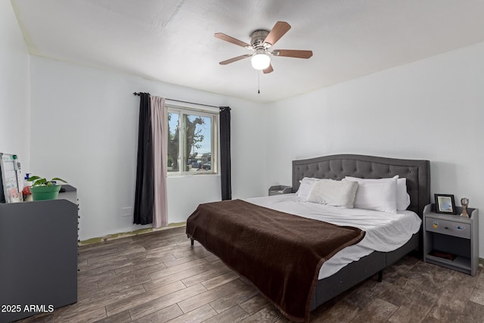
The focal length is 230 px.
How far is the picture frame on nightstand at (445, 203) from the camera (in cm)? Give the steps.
Edge pixels: (434, 203), (455, 203)
True size ≈ 24.1 cm
Apparent size = 455 - 434 = 21 px
Depth = focal length · true size / apparent size = 230 · 24.1 / 21 = 264.0 cm
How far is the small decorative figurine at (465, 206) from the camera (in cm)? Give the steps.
Edge pixels: (464, 197), (464, 217)
True size ≈ 22.2 cm
Apparent size = 217 - 197 = 20 px
Depth = focal length · true size / apparent size = 230 · 22.2 / 20 = 255.3 cm
